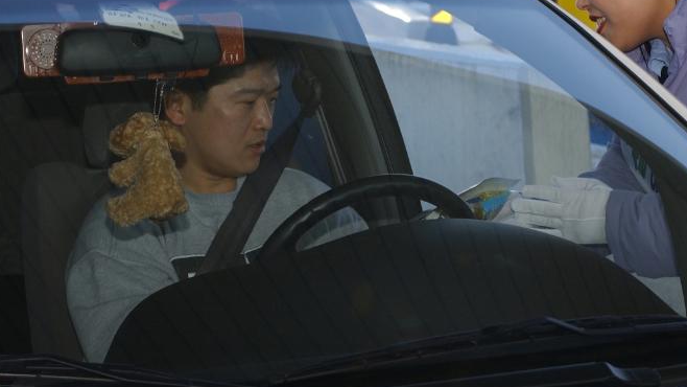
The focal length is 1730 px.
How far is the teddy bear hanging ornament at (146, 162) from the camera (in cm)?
287.7
